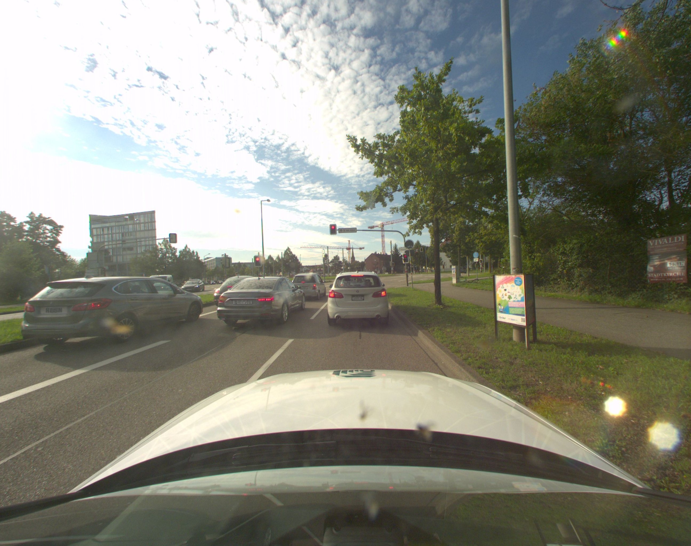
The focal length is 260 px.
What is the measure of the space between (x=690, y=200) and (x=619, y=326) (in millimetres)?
3974

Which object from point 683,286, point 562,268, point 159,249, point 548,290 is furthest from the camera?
point 159,249

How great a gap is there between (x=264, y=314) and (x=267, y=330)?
0.45 meters

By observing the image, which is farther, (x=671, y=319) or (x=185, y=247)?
(x=185, y=247)

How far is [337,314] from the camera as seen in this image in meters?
7.03

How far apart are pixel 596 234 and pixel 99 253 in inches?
1451

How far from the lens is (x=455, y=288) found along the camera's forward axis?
56.5 feet

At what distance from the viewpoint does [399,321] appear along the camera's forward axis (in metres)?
7.91

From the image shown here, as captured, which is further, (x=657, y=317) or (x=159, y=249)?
(x=159, y=249)

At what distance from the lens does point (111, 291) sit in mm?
5904

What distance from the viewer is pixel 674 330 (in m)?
4.73

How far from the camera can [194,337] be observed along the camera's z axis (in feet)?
21.8

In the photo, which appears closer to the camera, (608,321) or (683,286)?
(608,321)

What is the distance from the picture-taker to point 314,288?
14697 millimetres

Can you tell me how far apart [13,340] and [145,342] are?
9.15ft

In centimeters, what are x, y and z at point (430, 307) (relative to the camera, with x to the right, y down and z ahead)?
(279, 124, 902)

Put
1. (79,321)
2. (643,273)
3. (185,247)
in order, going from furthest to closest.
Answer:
1. (185,247)
2. (643,273)
3. (79,321)

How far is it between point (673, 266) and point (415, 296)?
8.26m

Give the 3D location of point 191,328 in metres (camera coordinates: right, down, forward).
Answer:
(-4.66, 1.66, 7.60)

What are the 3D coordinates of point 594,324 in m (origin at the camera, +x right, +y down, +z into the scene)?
(5.31, 1.13, 5.61)

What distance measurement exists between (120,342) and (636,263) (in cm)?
1412

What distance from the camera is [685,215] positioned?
6.94 metres

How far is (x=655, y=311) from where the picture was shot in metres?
6.26
